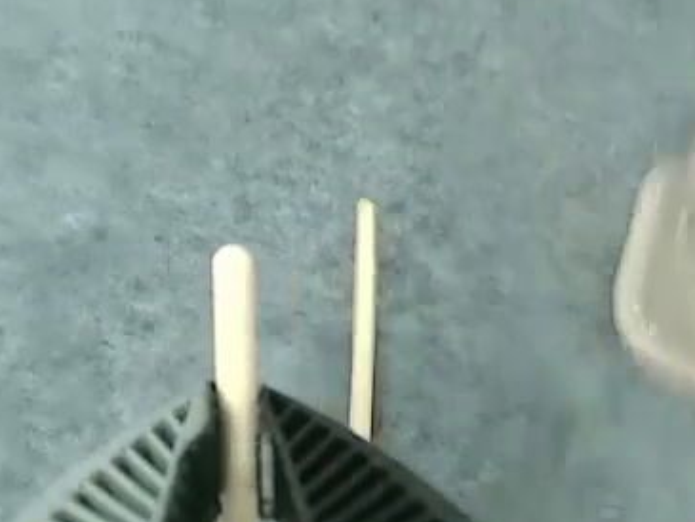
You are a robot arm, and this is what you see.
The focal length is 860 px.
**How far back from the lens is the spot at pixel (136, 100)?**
24.6 cm

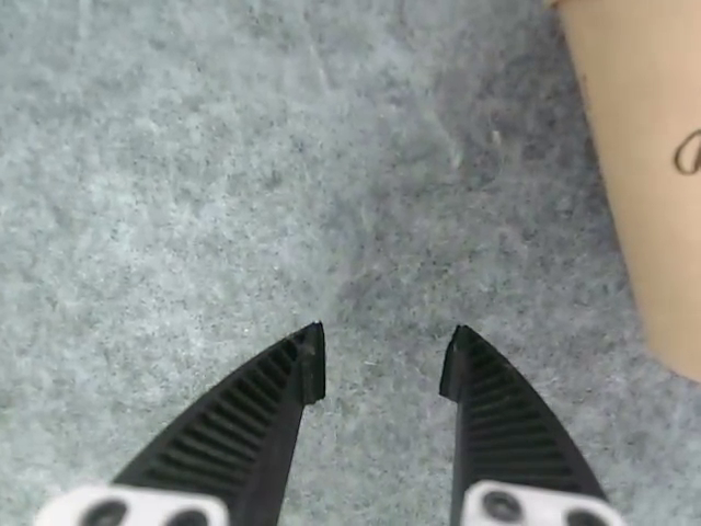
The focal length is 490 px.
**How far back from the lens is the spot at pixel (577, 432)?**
14.5 cm

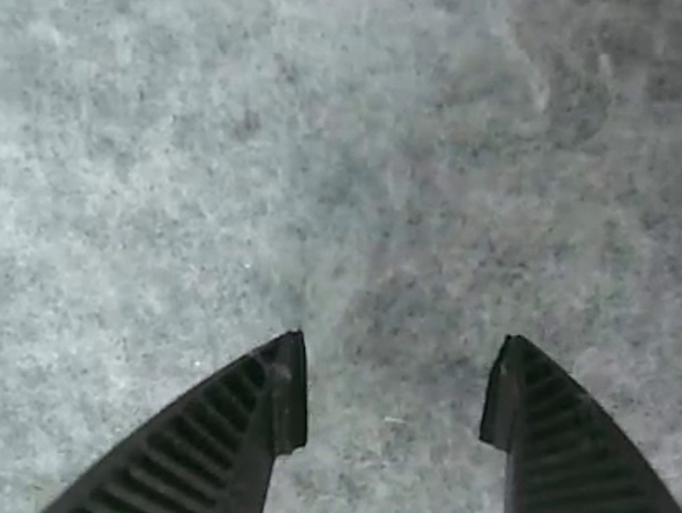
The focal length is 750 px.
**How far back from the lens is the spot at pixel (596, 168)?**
12.7 cm

